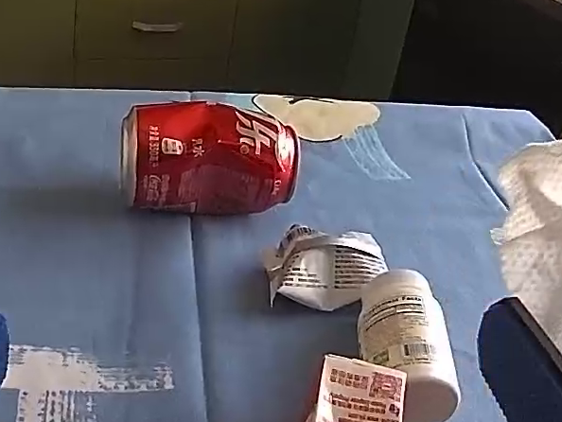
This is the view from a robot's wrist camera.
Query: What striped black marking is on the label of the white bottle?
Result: a barcode
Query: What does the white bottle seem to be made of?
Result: plastic
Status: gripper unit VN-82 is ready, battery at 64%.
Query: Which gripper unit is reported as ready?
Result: VN-82
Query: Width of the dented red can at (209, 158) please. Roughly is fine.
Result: 7 centimetres
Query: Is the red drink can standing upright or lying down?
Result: lying on its side
